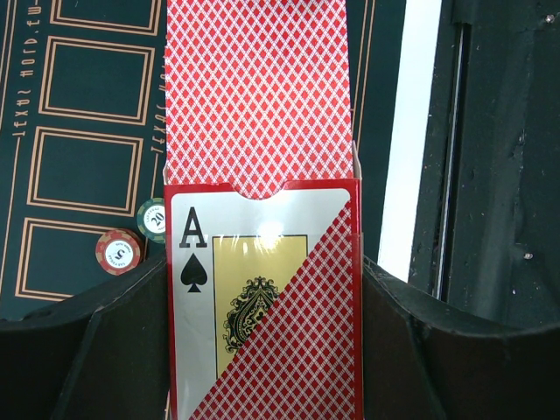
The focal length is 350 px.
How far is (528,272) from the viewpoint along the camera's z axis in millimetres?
343

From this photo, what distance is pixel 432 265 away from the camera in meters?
0.349

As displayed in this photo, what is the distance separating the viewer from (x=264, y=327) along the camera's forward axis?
11.1 centimetres

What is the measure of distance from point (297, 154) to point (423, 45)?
0.314 metres

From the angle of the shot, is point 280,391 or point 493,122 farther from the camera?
point 493,122

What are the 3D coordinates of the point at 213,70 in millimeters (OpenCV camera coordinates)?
(-23, -50, 119)

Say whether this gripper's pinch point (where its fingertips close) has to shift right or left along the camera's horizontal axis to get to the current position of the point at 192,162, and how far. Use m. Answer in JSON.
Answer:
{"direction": "left", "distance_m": 0.024}

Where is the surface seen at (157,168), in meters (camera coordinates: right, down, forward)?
(-0.119, -0.045, 0.341)

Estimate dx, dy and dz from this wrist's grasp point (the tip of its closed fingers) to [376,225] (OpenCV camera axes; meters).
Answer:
(0.103, -0.006, 0.194)

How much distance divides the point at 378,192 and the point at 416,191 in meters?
0.040

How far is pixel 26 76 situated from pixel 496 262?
0.508 metres

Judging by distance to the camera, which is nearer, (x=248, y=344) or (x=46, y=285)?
(x=248, y=344)

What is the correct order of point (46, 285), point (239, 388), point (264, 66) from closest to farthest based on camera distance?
point (239, 388) → point (264, 66) → point (46, 285)

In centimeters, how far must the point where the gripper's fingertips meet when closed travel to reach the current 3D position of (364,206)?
21.6

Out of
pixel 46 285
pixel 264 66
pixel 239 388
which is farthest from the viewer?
pixel 46 285

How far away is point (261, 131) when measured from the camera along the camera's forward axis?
11.6 cm

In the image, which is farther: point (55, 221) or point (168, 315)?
point (55, 221)

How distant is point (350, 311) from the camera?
109 mm

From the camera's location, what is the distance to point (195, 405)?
60 mm

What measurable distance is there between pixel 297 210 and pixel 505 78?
35.5cm

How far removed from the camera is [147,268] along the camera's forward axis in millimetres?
110

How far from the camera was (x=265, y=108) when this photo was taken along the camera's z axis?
0.116 metres

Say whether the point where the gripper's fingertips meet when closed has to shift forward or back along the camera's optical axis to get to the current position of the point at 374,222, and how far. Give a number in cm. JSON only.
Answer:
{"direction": "forward", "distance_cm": 19.4}

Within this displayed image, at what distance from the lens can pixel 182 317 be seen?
0.075 metres

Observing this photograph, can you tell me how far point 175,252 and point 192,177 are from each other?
26 millimetres

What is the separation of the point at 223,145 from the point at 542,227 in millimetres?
368

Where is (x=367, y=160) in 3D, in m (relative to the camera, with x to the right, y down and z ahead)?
(0.090, -0.053, 0.344)
